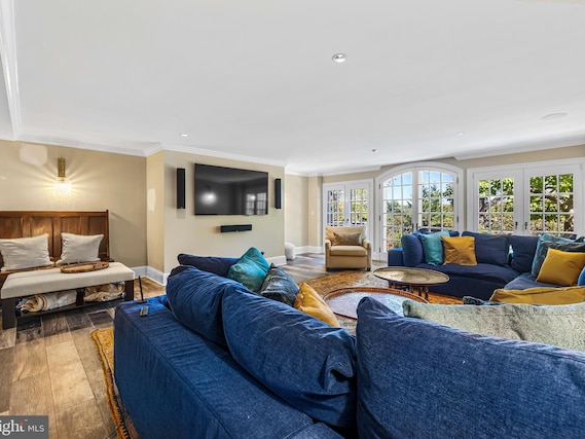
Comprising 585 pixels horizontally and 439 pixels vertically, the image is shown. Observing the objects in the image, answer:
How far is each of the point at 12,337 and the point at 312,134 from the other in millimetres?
3881

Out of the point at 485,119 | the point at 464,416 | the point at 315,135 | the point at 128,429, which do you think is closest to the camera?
the point at 464,416

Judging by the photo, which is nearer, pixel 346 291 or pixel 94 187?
pixel 346 291

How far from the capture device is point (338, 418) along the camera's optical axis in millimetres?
807

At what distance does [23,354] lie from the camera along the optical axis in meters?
2.54

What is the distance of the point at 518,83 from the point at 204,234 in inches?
185

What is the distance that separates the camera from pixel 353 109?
3169 millimetres

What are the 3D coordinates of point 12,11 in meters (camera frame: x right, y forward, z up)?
(-1.54, 1.72, 1.15)

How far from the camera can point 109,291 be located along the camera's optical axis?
387 centimetres

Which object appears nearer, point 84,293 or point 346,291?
point 346,291

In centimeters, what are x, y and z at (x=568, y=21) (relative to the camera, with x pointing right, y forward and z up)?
(160, 166, 115)

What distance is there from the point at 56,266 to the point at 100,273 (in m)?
0.97

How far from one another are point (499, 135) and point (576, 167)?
152cm

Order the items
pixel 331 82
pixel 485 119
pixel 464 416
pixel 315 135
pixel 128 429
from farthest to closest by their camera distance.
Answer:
pixel 315 135
pixel 485 119
pixel 331 82
pixel 128 429
pixel 464 416

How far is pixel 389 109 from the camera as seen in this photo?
3.14m

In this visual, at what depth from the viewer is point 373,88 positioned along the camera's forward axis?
263cm

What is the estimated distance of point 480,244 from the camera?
405cm

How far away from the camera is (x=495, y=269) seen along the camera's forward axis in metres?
3.57

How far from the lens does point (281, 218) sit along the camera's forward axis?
255 inches

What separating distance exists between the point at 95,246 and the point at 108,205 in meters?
0.85

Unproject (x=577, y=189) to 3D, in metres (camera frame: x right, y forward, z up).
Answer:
(4.37, 4.36, 0.46)

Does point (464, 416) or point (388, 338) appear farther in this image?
point (388, 338)

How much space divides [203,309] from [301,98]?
7.49ft
